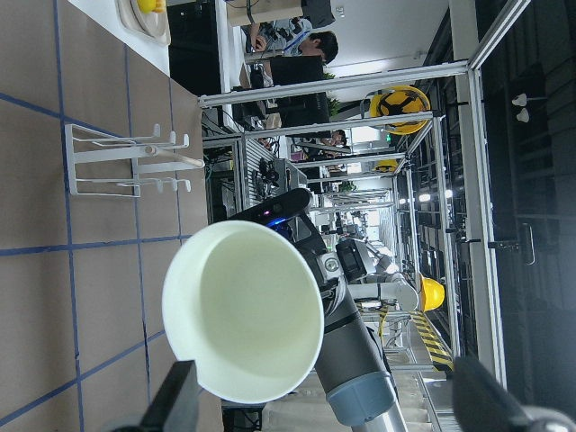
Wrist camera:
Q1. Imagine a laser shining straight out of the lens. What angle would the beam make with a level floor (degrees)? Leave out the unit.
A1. 9

